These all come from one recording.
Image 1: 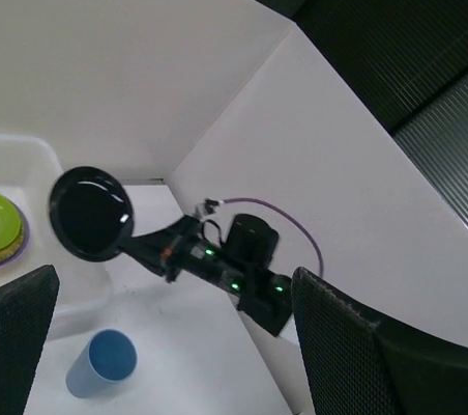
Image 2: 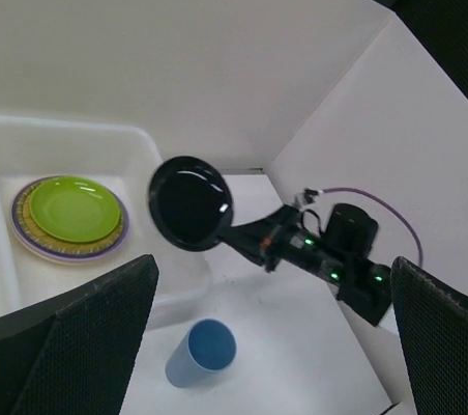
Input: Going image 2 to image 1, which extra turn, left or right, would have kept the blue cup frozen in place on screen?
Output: Left
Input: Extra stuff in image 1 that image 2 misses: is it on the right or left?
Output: Right
